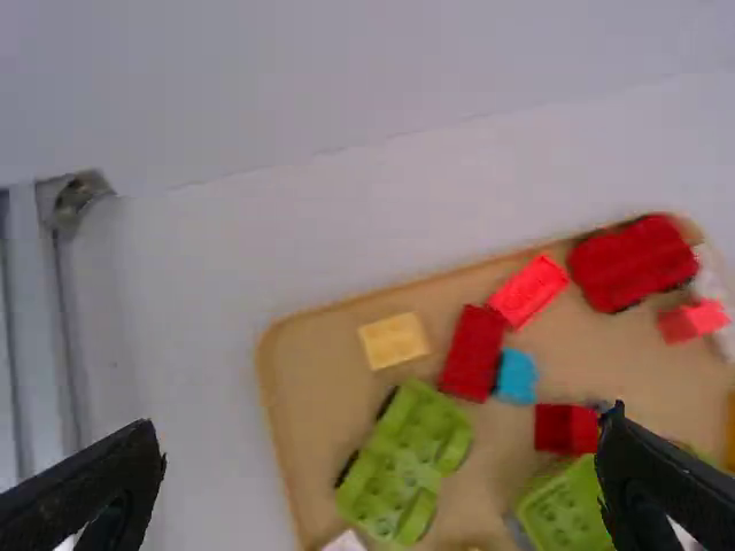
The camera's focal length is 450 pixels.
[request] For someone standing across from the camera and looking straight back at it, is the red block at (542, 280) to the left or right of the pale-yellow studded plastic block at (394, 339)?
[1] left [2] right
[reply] 1
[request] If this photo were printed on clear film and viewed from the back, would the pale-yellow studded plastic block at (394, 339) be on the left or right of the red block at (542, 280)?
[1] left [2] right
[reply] 2
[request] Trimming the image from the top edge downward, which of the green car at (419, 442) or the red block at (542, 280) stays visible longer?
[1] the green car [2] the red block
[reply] 1
